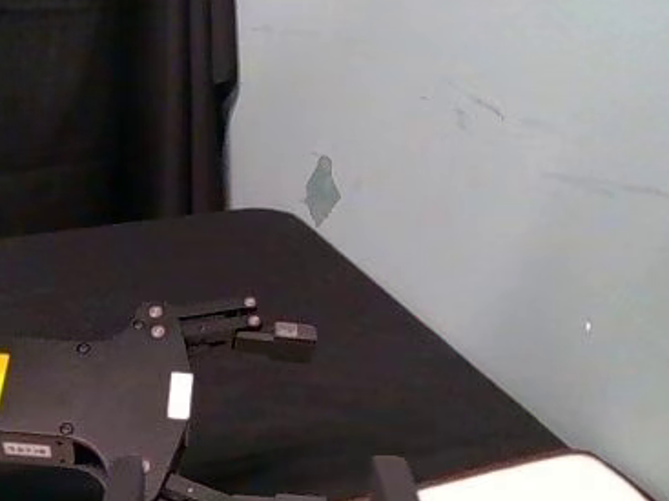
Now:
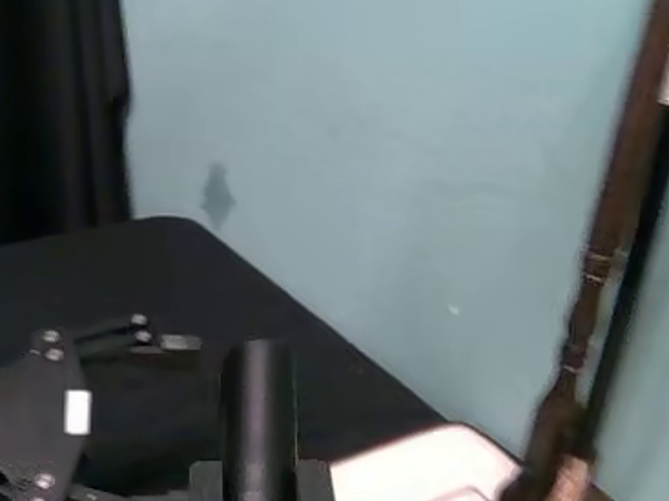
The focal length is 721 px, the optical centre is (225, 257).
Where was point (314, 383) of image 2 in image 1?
[420, 393]
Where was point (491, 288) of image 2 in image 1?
[638, 304]
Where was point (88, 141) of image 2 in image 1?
[189, 127]
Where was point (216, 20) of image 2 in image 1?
[336, 4]
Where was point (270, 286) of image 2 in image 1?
[373, 288]
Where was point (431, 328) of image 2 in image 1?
[558, 345]
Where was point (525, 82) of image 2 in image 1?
out of view
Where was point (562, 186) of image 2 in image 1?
out of view
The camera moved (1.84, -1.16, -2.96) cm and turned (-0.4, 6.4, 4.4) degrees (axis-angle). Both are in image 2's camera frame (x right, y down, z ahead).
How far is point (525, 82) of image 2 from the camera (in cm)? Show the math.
In image 1: out of view, so can't triangulate
Depth by eye ≈ 39.0 cm
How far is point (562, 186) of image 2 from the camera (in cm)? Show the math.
In image 1: out of view, so can't triangulate
Depth by eye ≈ 38.4 cm
